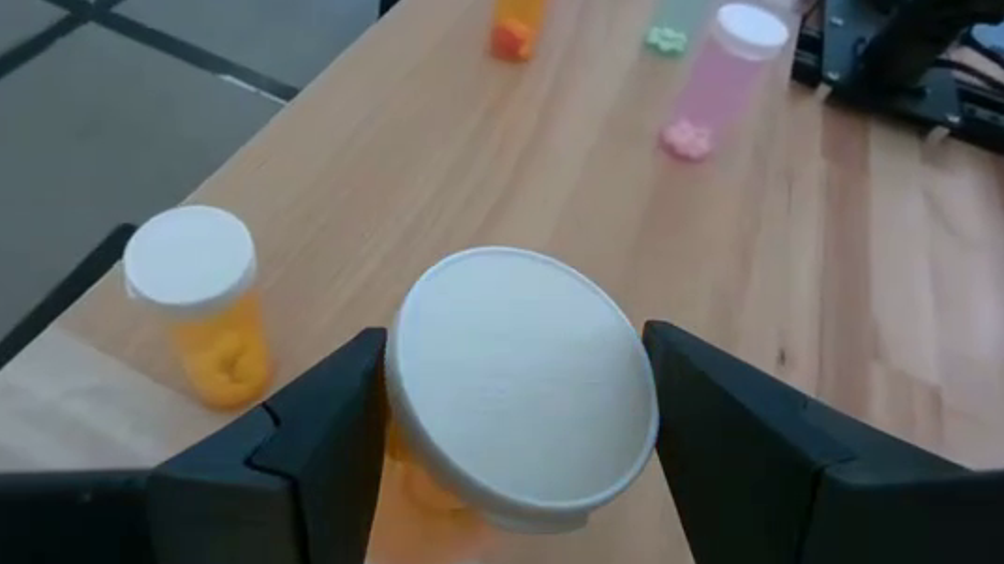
Work out whether the pink bottle near (746, 40) or the small orange bottle near (510, 36) is the more distant one. Answer: For the pink bottle near (746, 40) versus the small orange bottle near (510, 36), the deeper object is the small orange bottle.
How wide does the hand have to open to take the white cap near (190, 252)? Answer: The physical width of the white cap near (190, 252) comes out to 1.0 inches.
What's the actual width across the pink bottle near (746, 40)? Answer: A gripper closing on the pink bottle near (746, 40) needs an opening of about 1.0 inches.
Give me the longest visible dimension of the pink bottle near (746, 40). Answer: From one end to the other, the pink bottle near (746, 40) is roughly 2.6 inches.
